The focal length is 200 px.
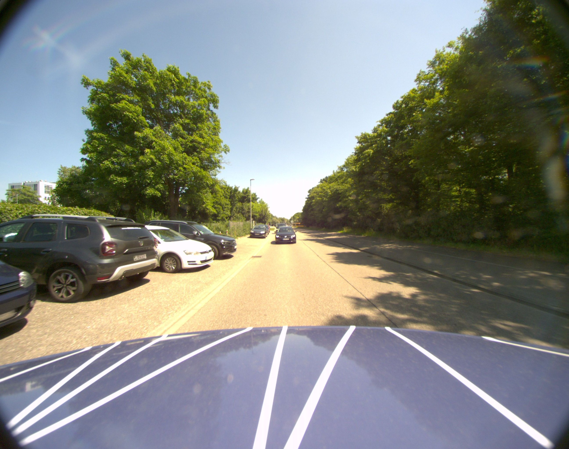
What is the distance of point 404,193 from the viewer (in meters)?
17.5

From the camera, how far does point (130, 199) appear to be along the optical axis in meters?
17.0

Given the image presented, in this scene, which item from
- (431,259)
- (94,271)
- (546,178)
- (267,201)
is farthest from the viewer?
(267,201)

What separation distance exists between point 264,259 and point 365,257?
5.25m

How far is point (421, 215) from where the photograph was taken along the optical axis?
14.4 m

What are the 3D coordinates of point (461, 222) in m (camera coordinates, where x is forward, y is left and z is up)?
(11.42, -10.07, 0.25)

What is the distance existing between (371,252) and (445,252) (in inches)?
131

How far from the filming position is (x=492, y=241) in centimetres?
1069

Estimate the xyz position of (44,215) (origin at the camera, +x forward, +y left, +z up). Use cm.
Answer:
(744, 898, 41)

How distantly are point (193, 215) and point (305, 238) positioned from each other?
11.6m

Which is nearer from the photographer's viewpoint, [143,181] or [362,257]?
[362,257]

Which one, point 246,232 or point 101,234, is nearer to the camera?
point 101,234

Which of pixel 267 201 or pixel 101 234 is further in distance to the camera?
pixel 267 201

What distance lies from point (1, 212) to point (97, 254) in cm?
609

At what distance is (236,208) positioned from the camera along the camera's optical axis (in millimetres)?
61526

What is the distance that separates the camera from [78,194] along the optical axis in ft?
57.1

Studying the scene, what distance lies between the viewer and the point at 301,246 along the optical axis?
47.0 feet

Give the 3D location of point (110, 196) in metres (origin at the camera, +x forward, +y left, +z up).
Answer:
(17.36, 15.25, 2.58)

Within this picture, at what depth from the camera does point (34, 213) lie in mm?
7201

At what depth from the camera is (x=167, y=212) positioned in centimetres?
1913

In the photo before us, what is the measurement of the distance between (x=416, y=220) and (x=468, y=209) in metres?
3.65

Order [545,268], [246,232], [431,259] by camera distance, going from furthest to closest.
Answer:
[246,232] → [431,259] → [545,268]

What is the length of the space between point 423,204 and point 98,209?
29421 millimetres
